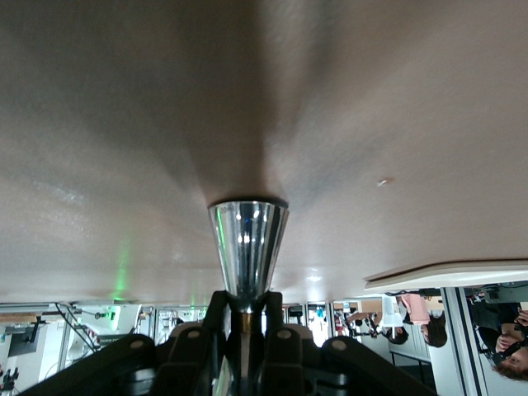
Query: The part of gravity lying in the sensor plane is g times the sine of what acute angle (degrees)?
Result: Approximately 70 degrees.
